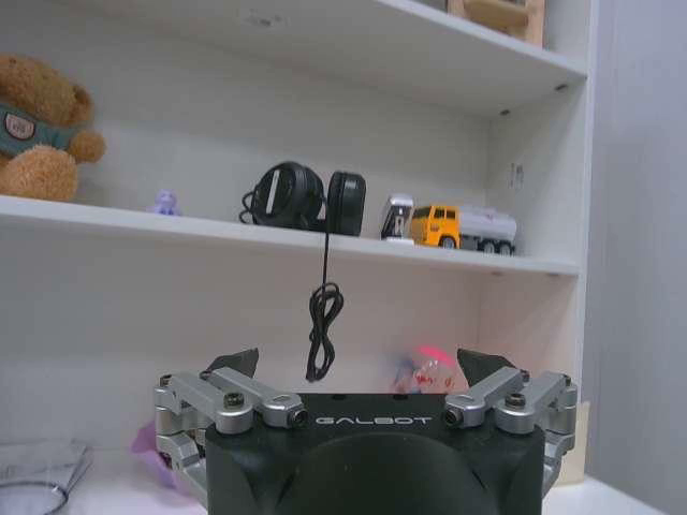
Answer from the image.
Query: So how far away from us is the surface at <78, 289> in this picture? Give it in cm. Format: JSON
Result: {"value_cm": 63.2}
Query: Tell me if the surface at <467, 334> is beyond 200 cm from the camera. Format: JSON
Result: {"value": false}
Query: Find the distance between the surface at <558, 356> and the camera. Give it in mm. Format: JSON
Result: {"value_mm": 733}
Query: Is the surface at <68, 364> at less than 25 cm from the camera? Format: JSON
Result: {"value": false}
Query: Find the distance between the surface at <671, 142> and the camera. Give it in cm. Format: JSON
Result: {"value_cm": 81.7}
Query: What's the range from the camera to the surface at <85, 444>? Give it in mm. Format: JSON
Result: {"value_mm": 621}
